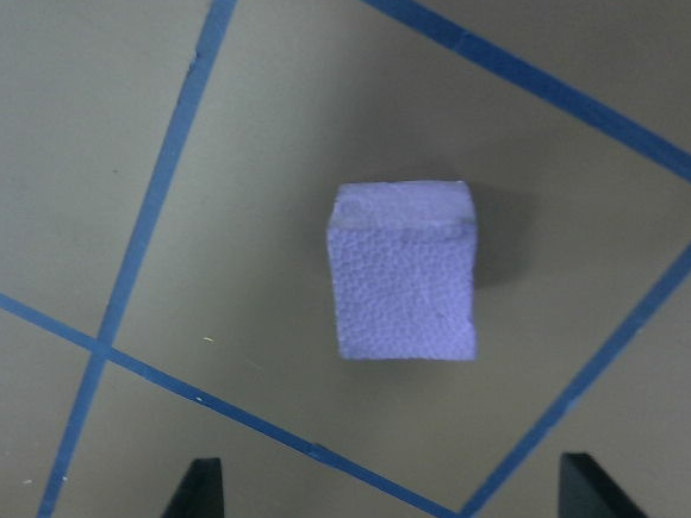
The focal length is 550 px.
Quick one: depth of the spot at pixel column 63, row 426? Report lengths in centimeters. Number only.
34.8
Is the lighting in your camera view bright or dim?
The lighting is fairly dim, with soft shadows and darker corners.
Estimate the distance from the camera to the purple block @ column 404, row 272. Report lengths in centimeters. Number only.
20.5
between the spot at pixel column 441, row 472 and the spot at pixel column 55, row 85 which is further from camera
spot at pixel column 441, row 472
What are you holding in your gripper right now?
Nothing; the gripper is empty.
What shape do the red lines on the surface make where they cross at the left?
An X-like crossing, but the lines are blue.
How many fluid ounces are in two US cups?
Two US cups contain 16 US fluid ounces.
